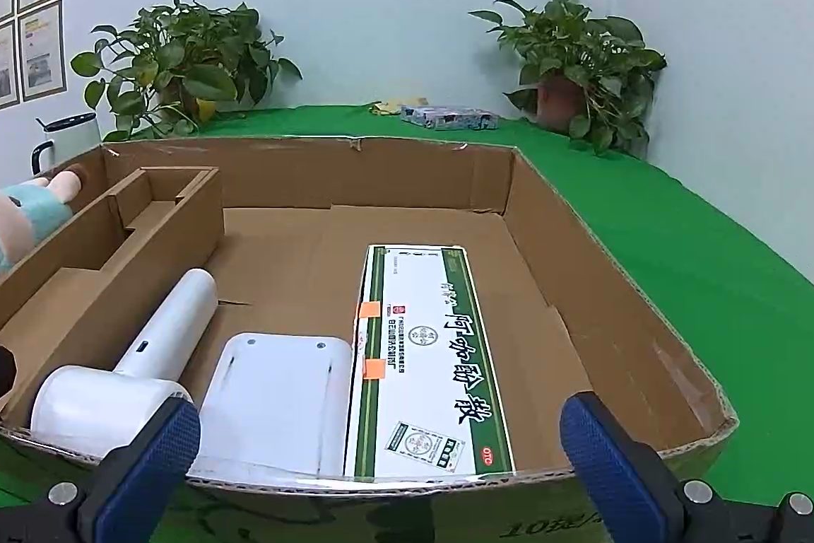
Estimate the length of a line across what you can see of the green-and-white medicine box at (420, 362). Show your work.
Real size ≈ 6.1 cm
Edge pixels: (353, 362), (493, 364)
Size in the image = √((493 − 353)² + (364 − 362)²) = 140 px
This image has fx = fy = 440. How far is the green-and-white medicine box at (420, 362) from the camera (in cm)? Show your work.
Distance = focal length × real size ÷ size in the image = 440 × 6.1 ÷ 140 = 19.2 cm
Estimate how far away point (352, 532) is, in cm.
11.3
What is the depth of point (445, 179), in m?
0.41
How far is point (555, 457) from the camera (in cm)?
18.3
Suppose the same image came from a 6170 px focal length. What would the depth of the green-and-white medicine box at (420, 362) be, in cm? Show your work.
Distance = focal length × real size ÷ size in the image = 6170 × 6.1 ÷ 140 = 268.8 cm
